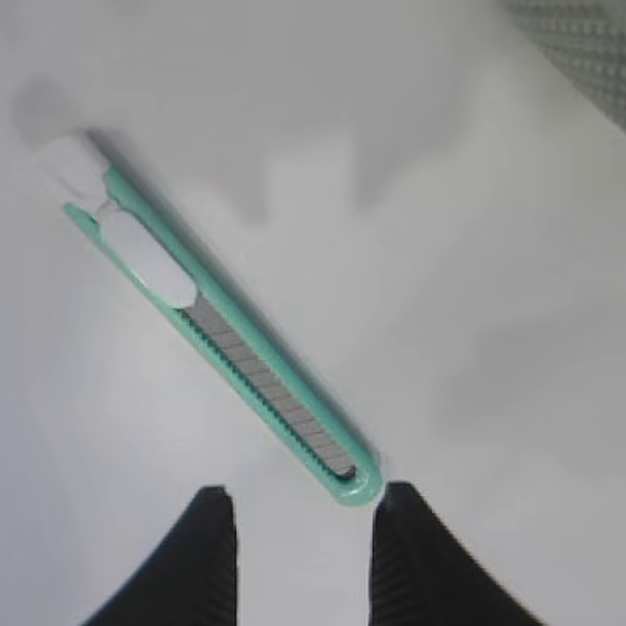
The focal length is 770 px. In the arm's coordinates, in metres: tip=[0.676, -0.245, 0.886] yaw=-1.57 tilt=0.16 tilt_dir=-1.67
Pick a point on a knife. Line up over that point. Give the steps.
Knife: at (219, 335)
Going straight down, the gripper lands at: (244, 308)
Offset right in the image ~ -0.006 m
Offset up in the image ~ -0.007 m
Image right, in the arm's axes = (cos(yaw), sin(yaw)) = (cos(-1.57), sin(-1.57)) = (0.001, -1.000)
Image up, in the arm's axes = (-sin(yaw), cos(yaw)) = (1.000, 0.001)
Move = offset right * image right + offset up * image up = -0.006 * (0.001, -1.000) + (-0.007) * (1.000, 0.001) = (-0.007, 0.006) m
Goal = tip + move = (0.676, -0.245) + (-0.007, 0.006) = (0.669, -0.239) m
Length of the move = sqrt((-0.007)**2 + 0.006**2) = 0.009 m
Lined up already (within 0.02 m)? 0.009 < 0.02, so yes
